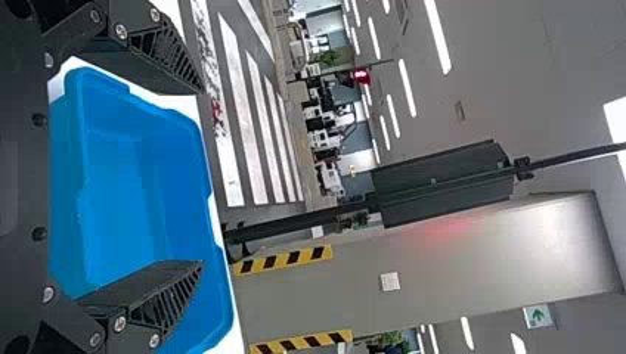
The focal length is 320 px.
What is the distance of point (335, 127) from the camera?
25.020 feet

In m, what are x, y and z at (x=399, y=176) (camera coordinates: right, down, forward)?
(0.447, 0.004, 1.763)

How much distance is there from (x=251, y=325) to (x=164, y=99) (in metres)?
2.309

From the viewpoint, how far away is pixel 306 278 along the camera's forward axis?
2455 millimetres

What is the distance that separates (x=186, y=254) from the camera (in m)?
0.484

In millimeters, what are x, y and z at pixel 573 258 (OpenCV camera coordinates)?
(1793, 587, 2229)

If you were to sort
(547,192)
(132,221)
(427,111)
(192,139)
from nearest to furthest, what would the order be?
(132,221) → (192,139) → (547,192) → (427,111)

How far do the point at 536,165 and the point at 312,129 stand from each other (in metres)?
6.261

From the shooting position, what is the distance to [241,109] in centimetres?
368.9

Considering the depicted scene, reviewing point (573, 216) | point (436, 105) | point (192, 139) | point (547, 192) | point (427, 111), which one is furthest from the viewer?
point (427, 111)

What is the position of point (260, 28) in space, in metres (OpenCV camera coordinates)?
(-1.104, -2.826, 6.140)

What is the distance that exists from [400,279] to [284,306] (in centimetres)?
90.7

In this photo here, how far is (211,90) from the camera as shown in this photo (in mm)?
2917

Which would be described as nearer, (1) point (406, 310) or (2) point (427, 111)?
(1) point (406, 310)

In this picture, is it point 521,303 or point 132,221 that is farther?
point 521,303

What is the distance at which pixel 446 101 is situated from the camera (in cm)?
474.8

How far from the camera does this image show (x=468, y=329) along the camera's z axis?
4.744 metres

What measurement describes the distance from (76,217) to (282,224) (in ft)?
4.905

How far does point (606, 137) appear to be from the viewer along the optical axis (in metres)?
2.099

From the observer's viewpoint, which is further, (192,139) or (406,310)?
(406,310)

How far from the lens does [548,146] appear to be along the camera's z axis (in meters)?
2.676

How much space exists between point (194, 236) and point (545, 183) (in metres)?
3.171

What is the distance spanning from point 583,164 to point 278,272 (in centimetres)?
239.7
